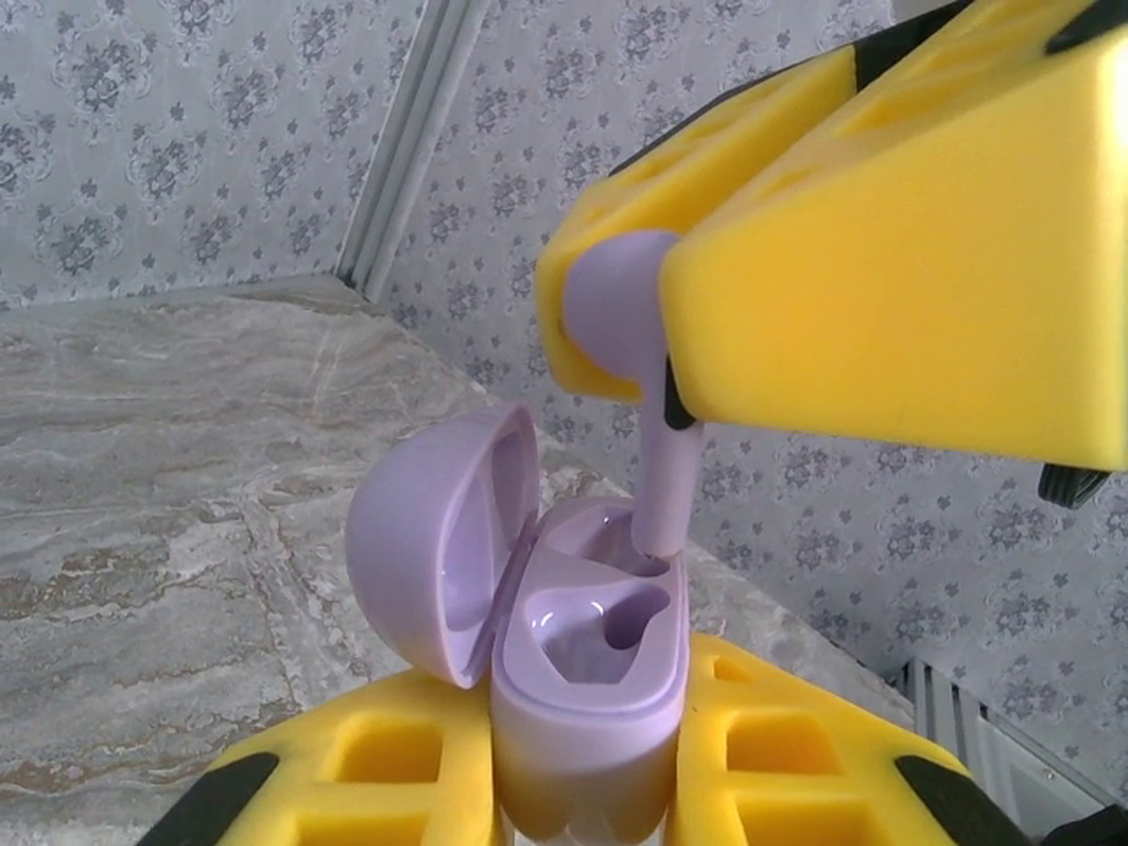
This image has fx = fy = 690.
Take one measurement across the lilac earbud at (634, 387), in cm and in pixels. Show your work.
Real size ≈ 3.4 cm
Edge pixels: (614, 238), (658, 555)
Apparent size = √((658 − 614)² + (555 − 238)²) = 320 px
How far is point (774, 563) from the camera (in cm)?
71.2
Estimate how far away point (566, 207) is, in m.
0.705
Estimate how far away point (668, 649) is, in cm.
7.0
